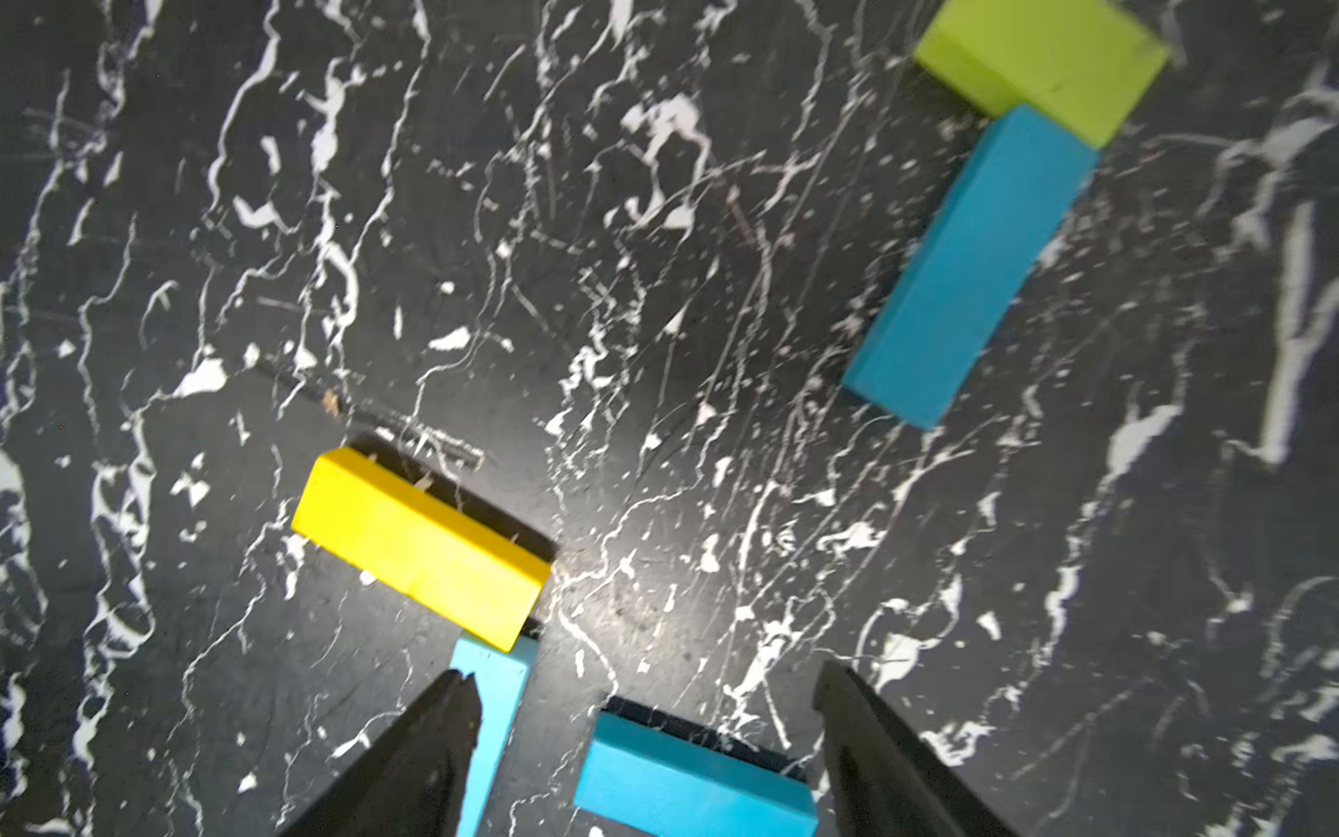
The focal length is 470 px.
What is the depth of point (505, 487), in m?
0.179
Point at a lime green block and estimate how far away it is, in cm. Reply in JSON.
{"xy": [1067, 56], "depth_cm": 13.6}
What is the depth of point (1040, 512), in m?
0.170
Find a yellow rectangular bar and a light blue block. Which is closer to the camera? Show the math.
Yellow rectangular bar: pixel (383, 524), depth: about 16.5 cm
Light blue block: pixel (1029, 167), depth: about 13.8 cm
Compare the depths: 13.8 < 16.5
Closer to the camera: light blue block
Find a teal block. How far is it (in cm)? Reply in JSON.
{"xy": [499, 669], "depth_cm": 17.3}
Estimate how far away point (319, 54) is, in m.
0.160
